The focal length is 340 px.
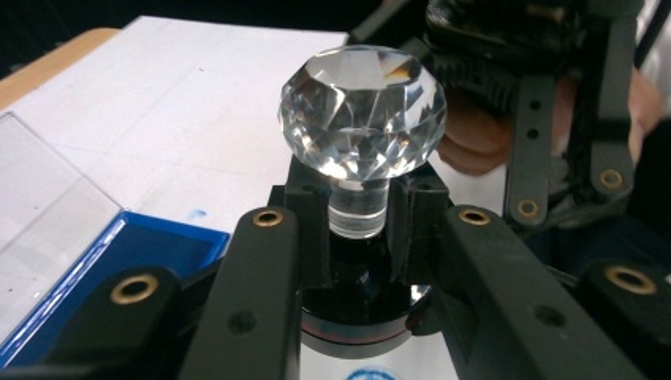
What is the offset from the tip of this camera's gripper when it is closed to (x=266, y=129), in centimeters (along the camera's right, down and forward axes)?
(-7.1, -5.4, 21.9)

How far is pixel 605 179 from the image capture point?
0.308 ft

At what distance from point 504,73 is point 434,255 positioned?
73 mm

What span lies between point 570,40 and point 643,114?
3.4 cm

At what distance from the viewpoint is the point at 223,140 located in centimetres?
31.5

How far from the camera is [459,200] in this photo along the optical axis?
26.3cm

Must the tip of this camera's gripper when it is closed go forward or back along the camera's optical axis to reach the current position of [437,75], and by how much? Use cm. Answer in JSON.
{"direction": "forward", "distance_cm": 2.2}

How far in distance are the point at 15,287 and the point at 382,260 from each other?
0.25m

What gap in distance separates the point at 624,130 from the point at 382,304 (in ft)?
0.27

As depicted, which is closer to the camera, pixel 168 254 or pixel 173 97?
pixel 168 254

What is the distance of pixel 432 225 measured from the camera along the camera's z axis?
0.09 metres

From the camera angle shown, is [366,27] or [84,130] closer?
[366,27]

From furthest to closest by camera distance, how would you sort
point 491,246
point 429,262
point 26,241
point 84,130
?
1. point 84,130
2. point 26,241
3. point 429,262
4. point 491,246

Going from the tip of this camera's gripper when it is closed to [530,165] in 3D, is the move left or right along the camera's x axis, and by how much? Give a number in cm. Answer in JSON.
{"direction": "right", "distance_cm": 5.3}

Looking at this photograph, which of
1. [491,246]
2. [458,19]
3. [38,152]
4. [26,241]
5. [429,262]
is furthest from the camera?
[26,241]

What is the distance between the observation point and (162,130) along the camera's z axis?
1.074ft

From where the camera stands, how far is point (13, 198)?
19.7 centimetres

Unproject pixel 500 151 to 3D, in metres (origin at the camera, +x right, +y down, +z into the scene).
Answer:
(0.075, -0.018, 0.155)

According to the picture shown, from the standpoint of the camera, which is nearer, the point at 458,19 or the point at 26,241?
the point at 458,19

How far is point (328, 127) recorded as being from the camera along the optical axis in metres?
0.08

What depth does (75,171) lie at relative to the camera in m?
0.22

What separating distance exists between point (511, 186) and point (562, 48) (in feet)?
0.15

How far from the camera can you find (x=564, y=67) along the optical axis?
0.11 meters

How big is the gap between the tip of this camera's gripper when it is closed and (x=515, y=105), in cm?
5.9

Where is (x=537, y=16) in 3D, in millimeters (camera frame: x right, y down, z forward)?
(64, -55, 108)

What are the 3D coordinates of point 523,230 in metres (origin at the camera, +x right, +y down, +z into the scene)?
(0.056, 0.012, 0.102)

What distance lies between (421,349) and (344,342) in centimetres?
10.9
